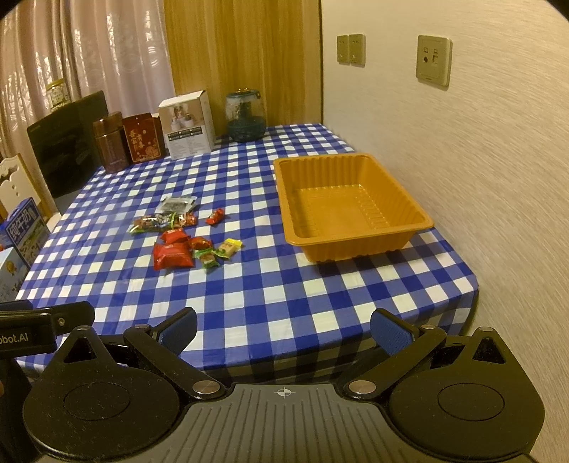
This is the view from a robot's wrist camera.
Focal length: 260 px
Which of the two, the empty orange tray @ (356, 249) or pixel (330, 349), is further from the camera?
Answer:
empty orange tray @ (356, 249)
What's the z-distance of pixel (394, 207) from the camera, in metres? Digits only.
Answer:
0.431
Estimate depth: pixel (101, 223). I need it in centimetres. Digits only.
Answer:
52.1
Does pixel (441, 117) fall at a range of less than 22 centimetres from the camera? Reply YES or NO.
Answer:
NO.
